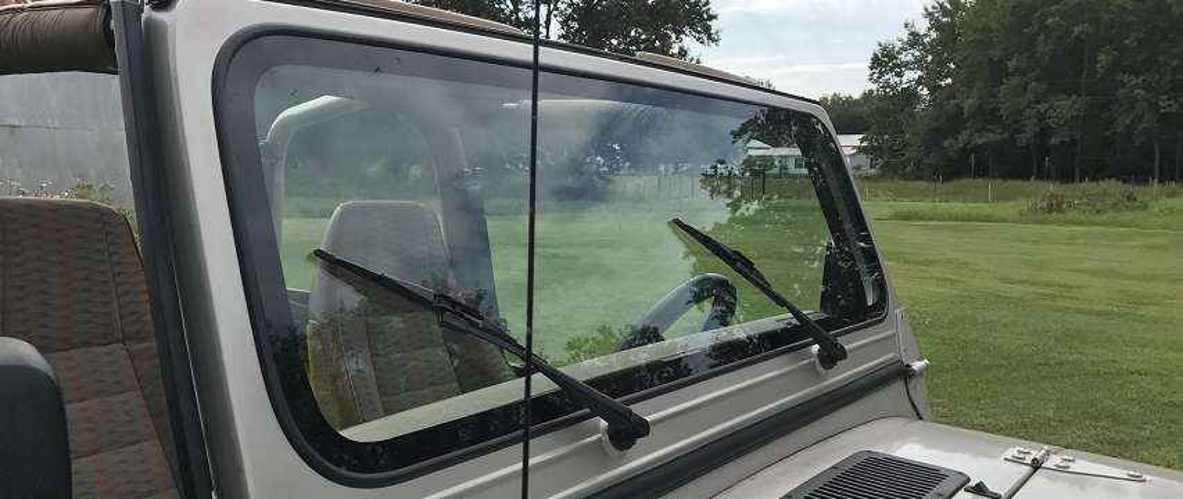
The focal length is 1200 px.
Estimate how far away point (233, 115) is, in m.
1.624
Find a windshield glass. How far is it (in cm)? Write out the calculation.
Location: (469, 236)
Endpoints: (236, 225), (874, 252)
Size in pixels = √((874 − 236)² + (252 − 225)²) = 639 px
True size ≈ 107.1 cm
Distance from the camera = focal length × true size ÷ size in pixels = 1200 × 107.1 ÷ 639 = 201.1 cm
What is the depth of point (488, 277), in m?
2.015
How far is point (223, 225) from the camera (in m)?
1.586
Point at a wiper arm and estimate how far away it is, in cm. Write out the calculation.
Location: (498, 337)
Endpoints: (318, 248), (648, 434)
Size in pixels = √((648 − 318)² + (434 − 248)²) = 379 px
True size ≈ 59.2 cm
Distance from the camera = focal length × true size ÷ size in pixels = 1200 × 59.2 ÷ 379 = 187.4 cm
